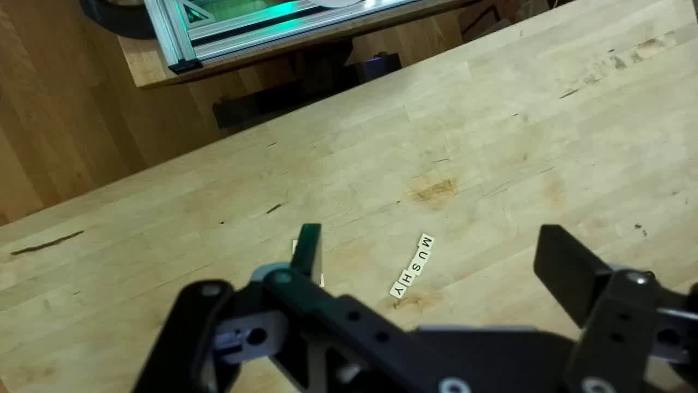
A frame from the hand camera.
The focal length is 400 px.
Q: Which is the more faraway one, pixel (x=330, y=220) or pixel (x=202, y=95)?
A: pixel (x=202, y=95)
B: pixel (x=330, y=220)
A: A
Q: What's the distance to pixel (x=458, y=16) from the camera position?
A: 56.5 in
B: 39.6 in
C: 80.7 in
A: A
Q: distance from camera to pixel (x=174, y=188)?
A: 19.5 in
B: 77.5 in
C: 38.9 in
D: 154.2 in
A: A
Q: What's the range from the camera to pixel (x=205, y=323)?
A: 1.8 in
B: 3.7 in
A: B
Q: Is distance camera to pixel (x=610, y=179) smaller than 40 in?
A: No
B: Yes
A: B
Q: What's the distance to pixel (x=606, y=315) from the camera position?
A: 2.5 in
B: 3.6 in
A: B
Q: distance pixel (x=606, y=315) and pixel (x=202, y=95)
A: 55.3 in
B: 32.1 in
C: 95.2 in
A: A
